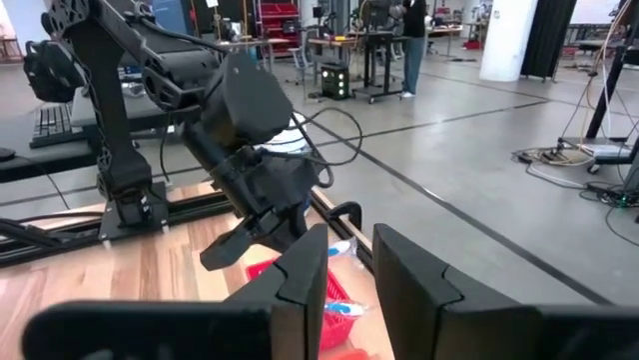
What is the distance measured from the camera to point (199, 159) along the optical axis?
1.091 ft

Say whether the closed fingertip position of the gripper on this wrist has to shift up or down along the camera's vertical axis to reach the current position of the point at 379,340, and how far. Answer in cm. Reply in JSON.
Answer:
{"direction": "down", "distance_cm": 19.5}

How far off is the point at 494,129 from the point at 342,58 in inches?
103.71

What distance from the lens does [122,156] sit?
22.68 inches

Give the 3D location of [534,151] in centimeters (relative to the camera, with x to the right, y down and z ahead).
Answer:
(206.1, -28.2, 308.2)

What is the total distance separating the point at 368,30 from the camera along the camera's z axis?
14.675ft

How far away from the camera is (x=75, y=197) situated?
2408 millimetres

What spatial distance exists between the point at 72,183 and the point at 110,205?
95.90 inches

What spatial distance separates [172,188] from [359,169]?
2.158 metres

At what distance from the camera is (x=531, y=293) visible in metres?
1.564

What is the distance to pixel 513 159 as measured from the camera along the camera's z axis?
296.9cm

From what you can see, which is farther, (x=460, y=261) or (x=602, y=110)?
(x=602, y=110)

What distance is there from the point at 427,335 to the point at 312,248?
34 millimetres

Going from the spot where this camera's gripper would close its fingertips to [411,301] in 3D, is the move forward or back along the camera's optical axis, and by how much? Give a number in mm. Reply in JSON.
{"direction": "back", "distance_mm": 38}

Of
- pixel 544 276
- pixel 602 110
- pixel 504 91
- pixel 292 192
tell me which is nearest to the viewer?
pixel 292 192

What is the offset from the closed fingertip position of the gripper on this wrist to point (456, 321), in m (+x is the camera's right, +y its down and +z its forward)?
(0.012, 0.005, -0.056)

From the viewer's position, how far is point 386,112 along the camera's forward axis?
4392 millimetres

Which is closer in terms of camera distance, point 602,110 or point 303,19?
point 602,110

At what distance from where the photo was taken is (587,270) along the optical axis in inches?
66.68

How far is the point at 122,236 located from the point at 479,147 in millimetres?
3327

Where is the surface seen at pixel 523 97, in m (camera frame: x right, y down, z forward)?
(3.059, -1.249, 4.822)

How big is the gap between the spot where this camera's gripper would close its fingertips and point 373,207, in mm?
2234

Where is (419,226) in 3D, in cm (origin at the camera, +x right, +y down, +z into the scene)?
(64.5, 29.2, 208.4)

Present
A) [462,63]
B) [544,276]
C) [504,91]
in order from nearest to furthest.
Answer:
[544,276] < [504,91] < [462,63]

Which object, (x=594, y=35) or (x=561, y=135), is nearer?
(x=561, y=135)

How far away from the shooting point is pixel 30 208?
7.402ft

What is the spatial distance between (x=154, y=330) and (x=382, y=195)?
8.082 feet
